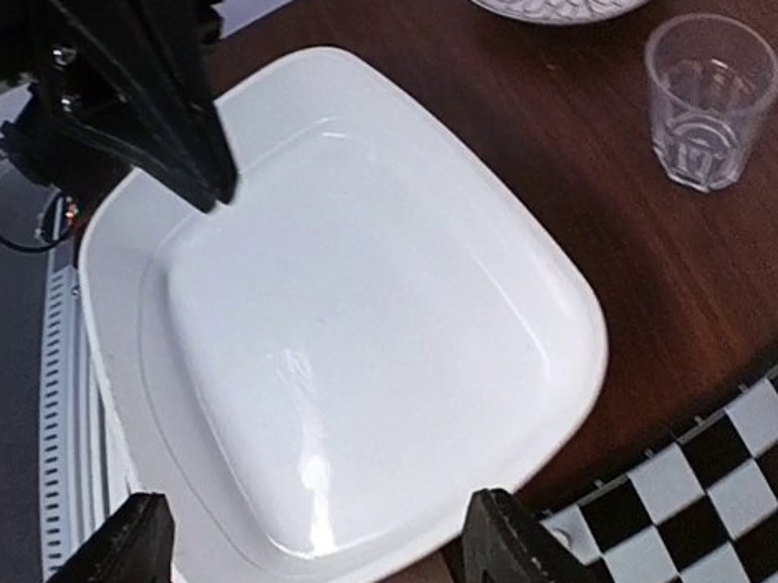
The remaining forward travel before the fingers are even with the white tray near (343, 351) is 25 centimeters.
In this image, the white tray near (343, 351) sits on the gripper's right.
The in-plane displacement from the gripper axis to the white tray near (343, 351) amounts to 2 centimeters right and 14 centimeters down.
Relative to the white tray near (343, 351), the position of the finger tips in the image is lower.
